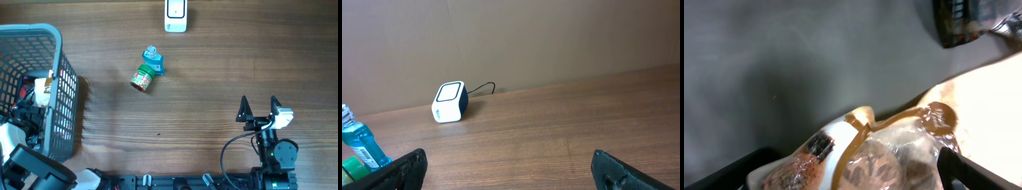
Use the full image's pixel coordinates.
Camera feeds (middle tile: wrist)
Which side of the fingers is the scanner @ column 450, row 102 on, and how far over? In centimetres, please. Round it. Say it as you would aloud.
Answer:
Left: eighteen centimetres.
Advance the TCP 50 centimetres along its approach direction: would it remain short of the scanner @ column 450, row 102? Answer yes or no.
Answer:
No.
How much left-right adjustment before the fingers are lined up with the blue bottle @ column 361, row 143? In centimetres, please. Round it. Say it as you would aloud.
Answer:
Left: twenty-seven centimetres.
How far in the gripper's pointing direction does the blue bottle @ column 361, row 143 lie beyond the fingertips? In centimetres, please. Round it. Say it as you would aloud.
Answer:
Seventeen centimetres.
